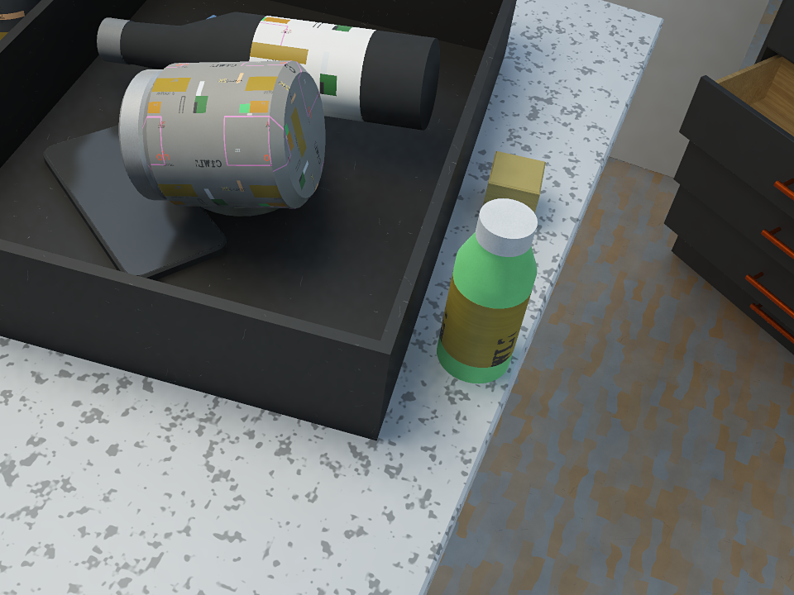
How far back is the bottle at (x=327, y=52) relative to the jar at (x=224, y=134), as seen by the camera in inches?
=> 3.9 in behind.
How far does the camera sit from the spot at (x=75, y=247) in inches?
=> Its depth is about 23.3 in.
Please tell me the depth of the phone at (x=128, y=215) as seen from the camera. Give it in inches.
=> It's roughly 23.7 in from the lens.
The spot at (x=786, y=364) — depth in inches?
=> Estimated at 73.2 in.
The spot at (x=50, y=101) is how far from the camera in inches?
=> Depth: 26.5 in.
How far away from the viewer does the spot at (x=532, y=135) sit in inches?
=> Estimated at 28.4 in.
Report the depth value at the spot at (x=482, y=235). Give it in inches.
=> Depth: 19.2 in.
